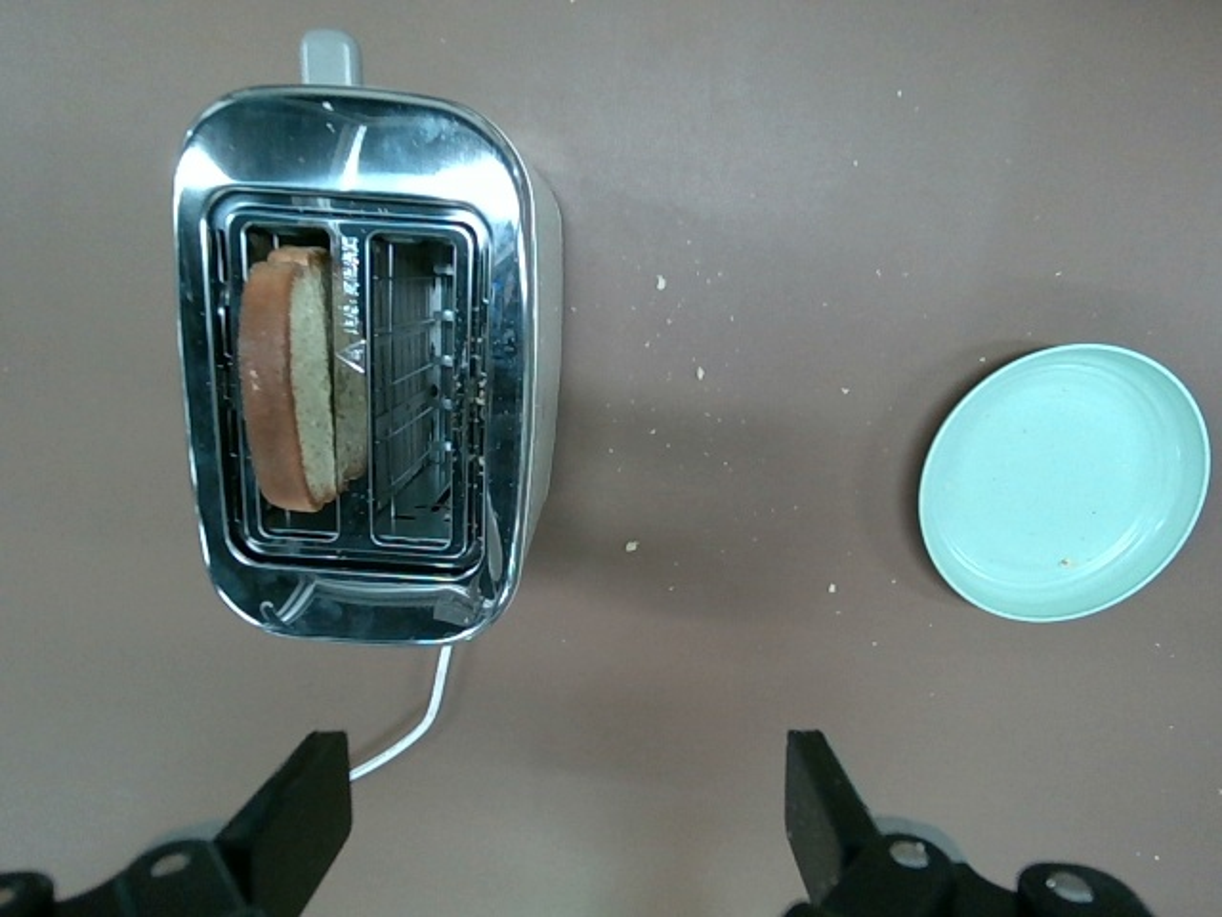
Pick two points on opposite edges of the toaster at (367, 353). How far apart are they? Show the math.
Actual size ≈ 24.2 cm
Edge pixels: (367, 88), (367, 640)
Apparent size = 640 − 88 = 552 px
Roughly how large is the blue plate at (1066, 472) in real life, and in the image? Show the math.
Actual size ≈ 19.8 cm
Edge pixels: (956, 590), (1171, 375)
Apparent size = √((1171 − 956)² + (590 − 375)²) = 304 px
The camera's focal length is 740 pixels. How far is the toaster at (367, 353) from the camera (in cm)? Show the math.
Depth = focal length × actual size ÷ apparent size = 740 × 24.2 ÷ 552 = 32.4 cm
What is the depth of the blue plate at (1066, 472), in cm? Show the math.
Depth = focal length × actual size ÷ apparent size = 740 × 19.8 ÷ 304 = 48.2 cm
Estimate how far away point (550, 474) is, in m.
0.52
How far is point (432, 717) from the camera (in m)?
0.56
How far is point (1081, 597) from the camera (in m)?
0.53
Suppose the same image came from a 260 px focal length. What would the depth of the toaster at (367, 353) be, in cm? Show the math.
Depth = focal length × actual size ÷ apparent size = 260 × 24.2 ÷ 552 = 11.4 cm
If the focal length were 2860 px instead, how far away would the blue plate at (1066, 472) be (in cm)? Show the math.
Depth = focal length × actual size ÷ apparent size = 2860 × 19.8 ÷ 304 = 186.3 cm
